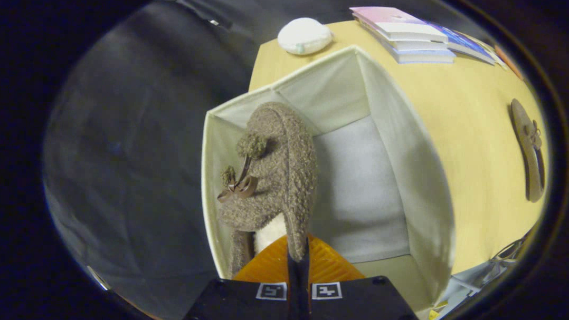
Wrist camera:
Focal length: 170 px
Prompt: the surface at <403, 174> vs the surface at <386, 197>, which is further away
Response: The surface at <386, 197>

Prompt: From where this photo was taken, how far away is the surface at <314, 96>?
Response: ~7.3 inches

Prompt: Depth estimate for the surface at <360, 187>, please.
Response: ~9.1 inches

